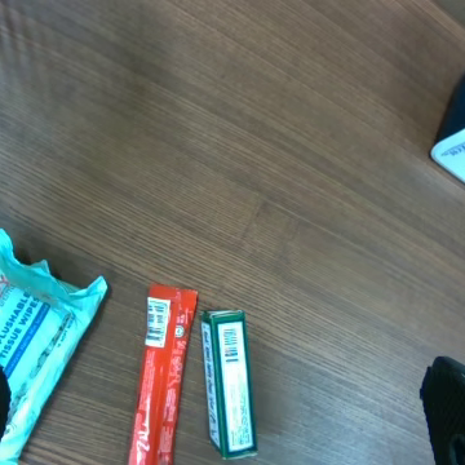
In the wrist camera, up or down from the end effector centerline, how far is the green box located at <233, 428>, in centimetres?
down by 16.2 centimetres
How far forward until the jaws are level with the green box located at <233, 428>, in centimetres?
11.9 centimetres
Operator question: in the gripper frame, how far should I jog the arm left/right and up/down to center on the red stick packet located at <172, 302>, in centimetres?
left by 3.2 centimetres; down by 10.2 centimetres
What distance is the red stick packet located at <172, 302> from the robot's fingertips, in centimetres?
20.4 centimetres
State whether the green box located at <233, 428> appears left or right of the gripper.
right
